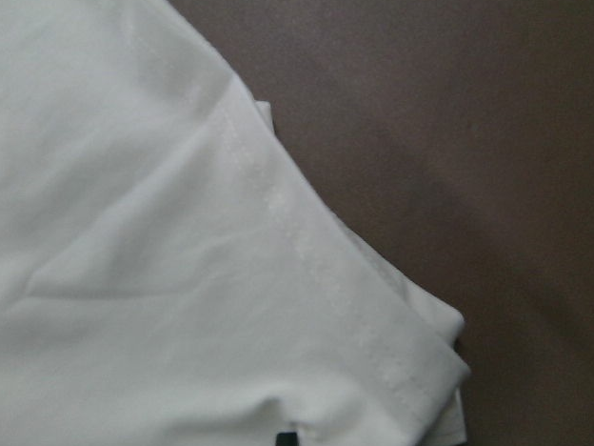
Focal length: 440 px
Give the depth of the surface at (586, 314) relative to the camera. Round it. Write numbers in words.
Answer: fifteen centimetres
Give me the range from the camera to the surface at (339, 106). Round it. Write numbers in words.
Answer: sixteen centimetres
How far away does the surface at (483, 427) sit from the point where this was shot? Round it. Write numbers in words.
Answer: fifteen centimetres
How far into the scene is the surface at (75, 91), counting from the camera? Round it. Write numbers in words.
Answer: seventeen centimetres
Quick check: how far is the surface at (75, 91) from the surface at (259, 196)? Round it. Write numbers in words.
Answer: eight centimetres
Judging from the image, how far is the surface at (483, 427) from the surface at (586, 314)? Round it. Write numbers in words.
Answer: five centimetres
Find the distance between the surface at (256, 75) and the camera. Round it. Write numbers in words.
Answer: seventeen centimetres
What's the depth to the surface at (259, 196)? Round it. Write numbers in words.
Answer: sixteen centimetres
